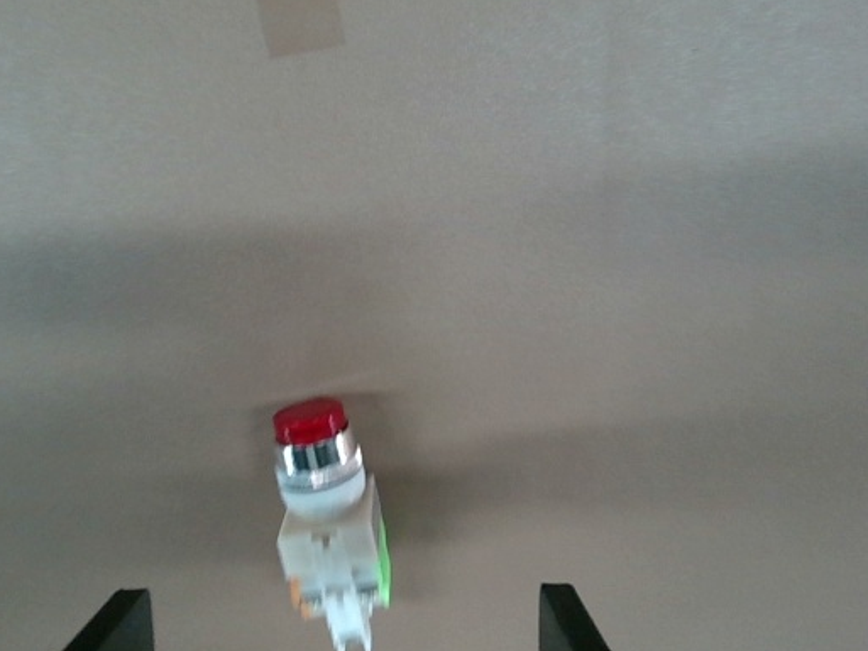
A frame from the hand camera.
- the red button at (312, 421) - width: 1 inch.
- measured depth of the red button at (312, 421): 8 inches.
